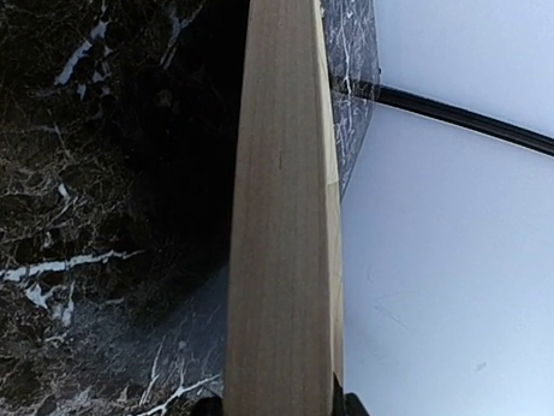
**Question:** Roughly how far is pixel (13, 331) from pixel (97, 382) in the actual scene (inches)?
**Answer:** roughly 3.9 inches

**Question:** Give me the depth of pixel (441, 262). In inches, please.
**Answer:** That's 31.8 inches.

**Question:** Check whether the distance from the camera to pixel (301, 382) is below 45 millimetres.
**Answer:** No

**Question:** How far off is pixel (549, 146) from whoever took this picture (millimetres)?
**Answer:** Its depth is about 781 millimetres.

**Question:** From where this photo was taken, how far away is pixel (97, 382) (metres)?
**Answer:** Roughly 0.248 metres.

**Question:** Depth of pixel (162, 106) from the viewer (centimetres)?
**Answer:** Maybe 23.0 centimetres.

